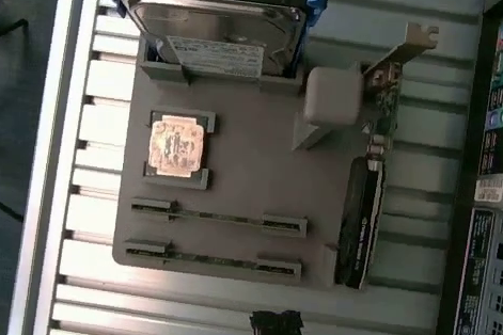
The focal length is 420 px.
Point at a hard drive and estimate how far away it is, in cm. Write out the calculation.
Location: (209, 17)
Opposite edges: (115, 1), (308, 28)
Apparent size = sqrt((308 - 115)^2 + (28 - 1)^2) = 195 px
Actual size ≈ 10.8 cm
Depth = focal length * actual size / apparent size = 420 * 10.8 / 195 = 23.3 cm
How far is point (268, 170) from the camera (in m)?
0.357
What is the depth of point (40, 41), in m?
1.201
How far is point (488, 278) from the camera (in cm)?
34.2
